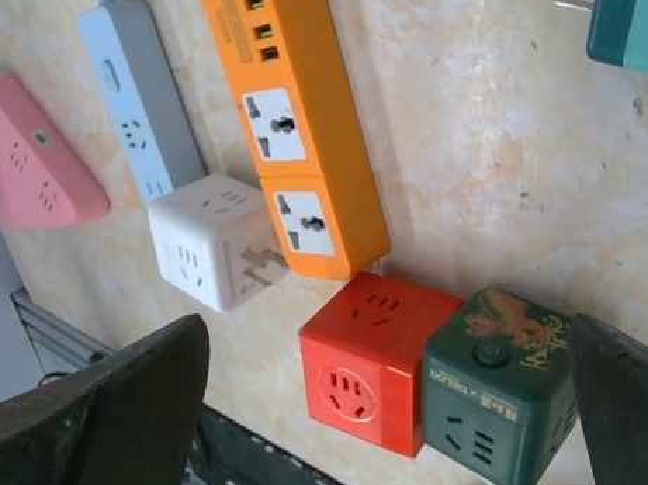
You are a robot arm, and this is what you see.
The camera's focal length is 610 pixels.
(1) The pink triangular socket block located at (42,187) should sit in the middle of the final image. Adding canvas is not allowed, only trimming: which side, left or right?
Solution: right
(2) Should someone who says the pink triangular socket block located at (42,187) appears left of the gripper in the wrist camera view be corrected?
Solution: no
